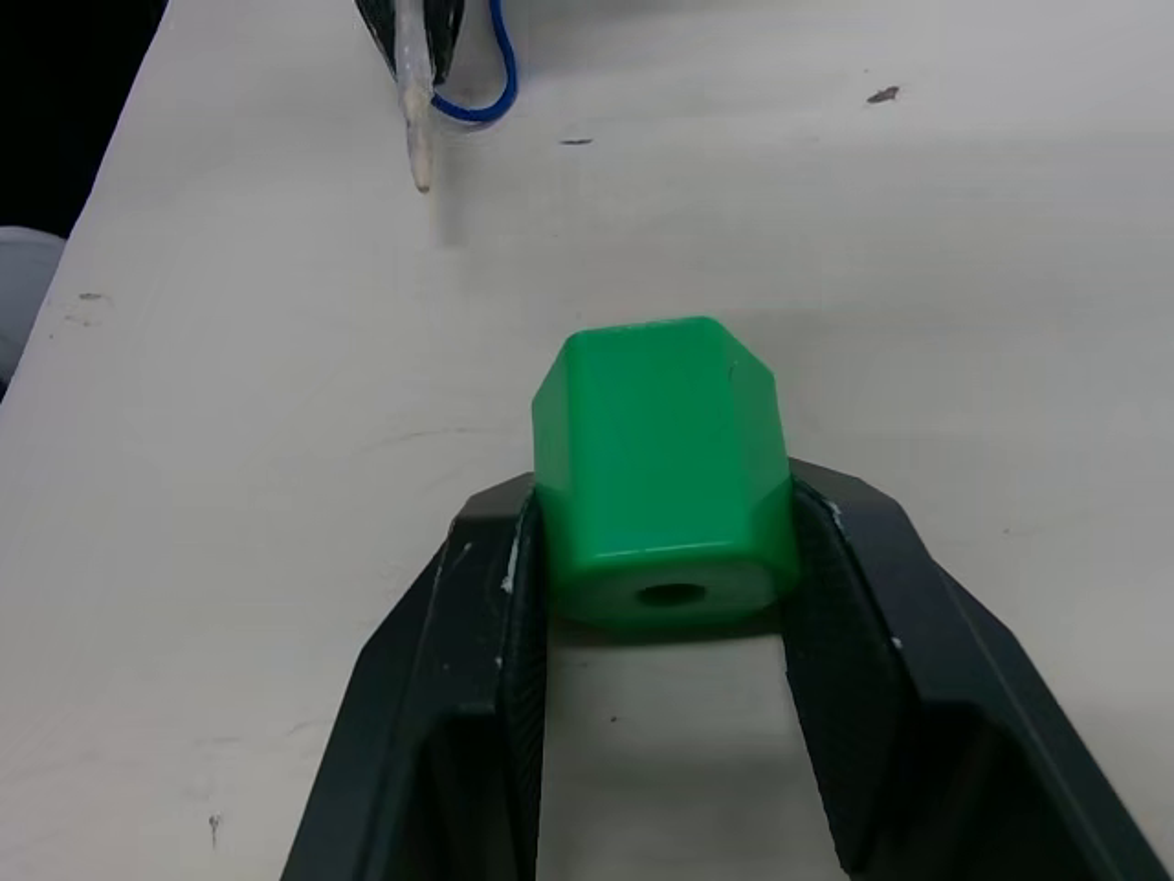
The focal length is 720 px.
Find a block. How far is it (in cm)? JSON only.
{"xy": [664, 481], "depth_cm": 7.6}
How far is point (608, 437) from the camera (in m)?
0.080
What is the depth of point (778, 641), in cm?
9.1
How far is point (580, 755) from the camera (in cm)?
8.6
